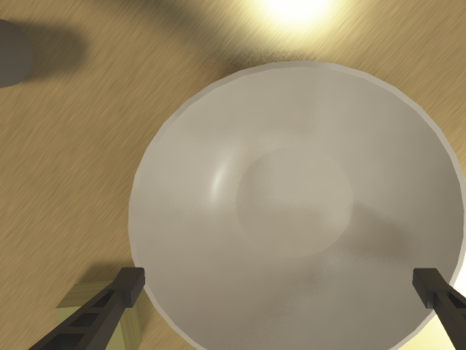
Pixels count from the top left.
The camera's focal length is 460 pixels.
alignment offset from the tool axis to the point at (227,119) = 27 millimeters to the left, 39 millimeters up
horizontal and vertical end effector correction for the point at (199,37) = 45 millimeters to the left, 84 millimeters up
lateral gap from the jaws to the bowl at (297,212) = 14 millimeters to the right
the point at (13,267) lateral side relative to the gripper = Left
